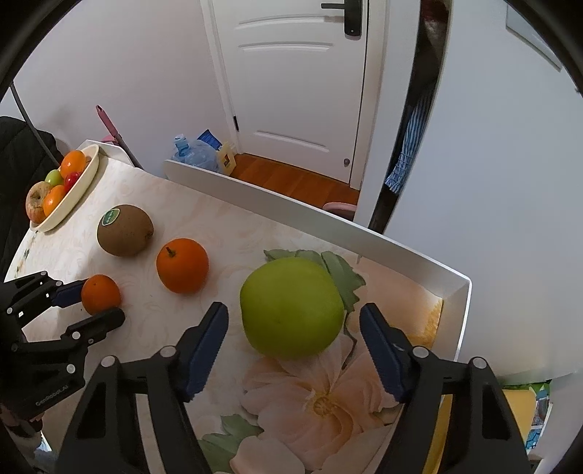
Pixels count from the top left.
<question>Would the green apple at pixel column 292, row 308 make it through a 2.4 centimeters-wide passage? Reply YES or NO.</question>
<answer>NO</answer>
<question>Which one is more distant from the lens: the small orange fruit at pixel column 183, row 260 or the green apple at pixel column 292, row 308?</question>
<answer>small orange fruit</answer>
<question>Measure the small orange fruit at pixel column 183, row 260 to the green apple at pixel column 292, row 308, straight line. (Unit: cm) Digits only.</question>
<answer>8.1</answer>
